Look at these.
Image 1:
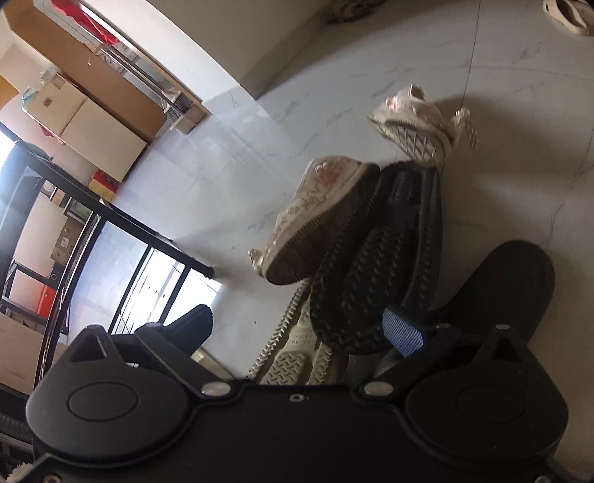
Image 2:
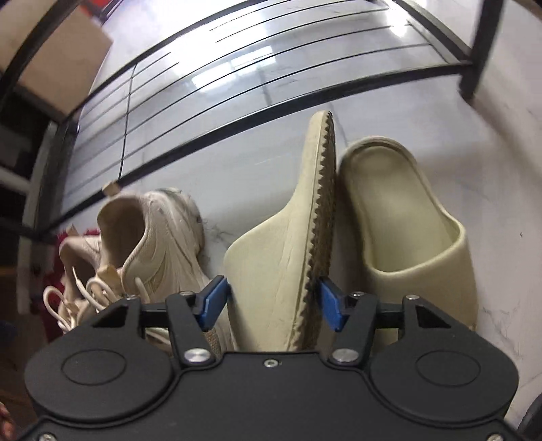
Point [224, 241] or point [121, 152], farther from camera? point [121, 152]
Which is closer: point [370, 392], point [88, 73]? point [370, 392]
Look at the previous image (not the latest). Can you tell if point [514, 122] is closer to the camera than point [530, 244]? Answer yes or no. no
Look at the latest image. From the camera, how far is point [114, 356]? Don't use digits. two inches
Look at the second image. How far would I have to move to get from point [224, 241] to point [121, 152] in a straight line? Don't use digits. eleven inches
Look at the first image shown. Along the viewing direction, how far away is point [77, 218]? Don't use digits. eighty-seven inches
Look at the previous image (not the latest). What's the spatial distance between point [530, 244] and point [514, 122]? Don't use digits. nine inches
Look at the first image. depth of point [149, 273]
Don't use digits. thirty inches
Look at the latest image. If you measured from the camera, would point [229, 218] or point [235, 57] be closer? point [229, 218]
